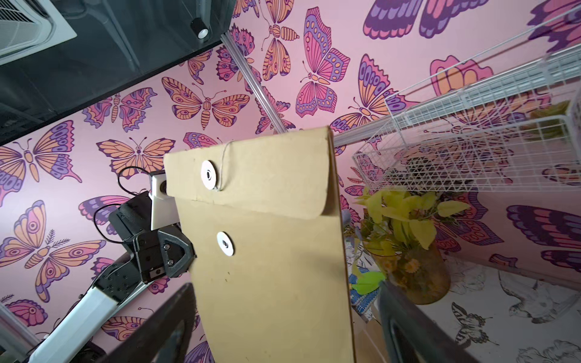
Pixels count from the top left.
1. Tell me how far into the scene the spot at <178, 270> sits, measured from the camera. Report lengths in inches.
About 10.7 in.
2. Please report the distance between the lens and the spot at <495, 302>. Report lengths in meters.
Looks like 0.425 m.
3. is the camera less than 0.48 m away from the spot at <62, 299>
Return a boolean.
false
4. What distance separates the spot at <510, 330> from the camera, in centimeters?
I'd say 38.2 cm.
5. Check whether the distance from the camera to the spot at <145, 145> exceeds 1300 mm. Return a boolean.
false
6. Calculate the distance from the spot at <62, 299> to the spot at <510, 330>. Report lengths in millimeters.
roughly 1129 mm
